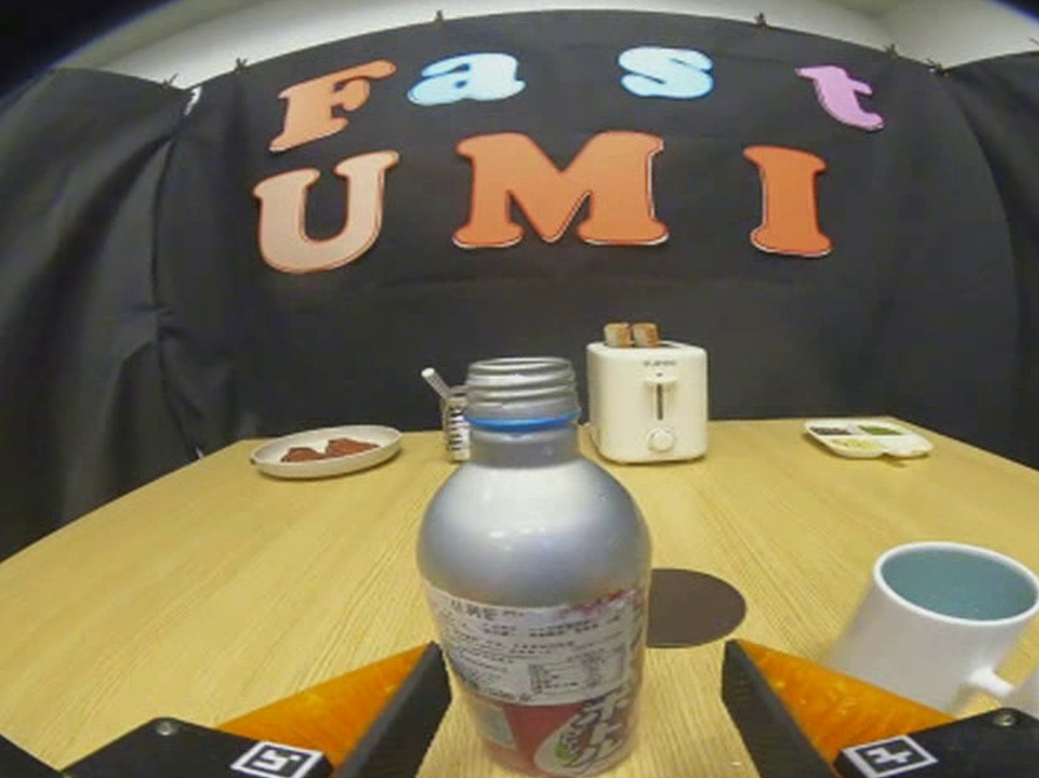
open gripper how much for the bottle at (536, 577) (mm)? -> 61 mm.
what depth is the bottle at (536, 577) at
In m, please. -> 0.128 m.
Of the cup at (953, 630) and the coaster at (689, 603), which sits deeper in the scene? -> The coaster.
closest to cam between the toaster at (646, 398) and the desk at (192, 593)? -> The desk.
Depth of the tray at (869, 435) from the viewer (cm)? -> 63.9 cm.
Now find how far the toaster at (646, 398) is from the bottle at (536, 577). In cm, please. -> 46.7 cm.
